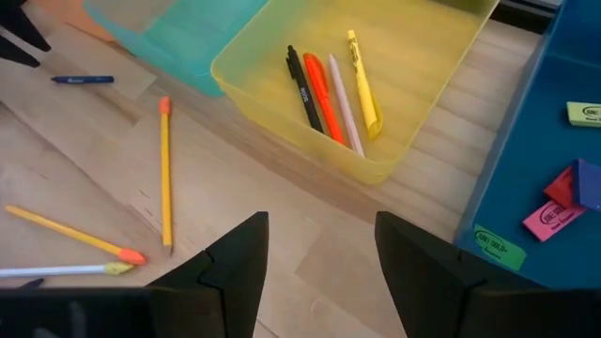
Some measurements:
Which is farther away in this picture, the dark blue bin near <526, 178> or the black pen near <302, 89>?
the black pen
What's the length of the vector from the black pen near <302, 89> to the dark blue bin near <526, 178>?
approx. 0.22 m
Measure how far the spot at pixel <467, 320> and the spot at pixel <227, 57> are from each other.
approx. 0.28 m
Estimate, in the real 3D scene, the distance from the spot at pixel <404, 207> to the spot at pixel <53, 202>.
approx. 0.36 m
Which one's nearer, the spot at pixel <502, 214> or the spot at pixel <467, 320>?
the spot at pixel <467, 320>
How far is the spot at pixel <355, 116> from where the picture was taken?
approx. 0.31 m
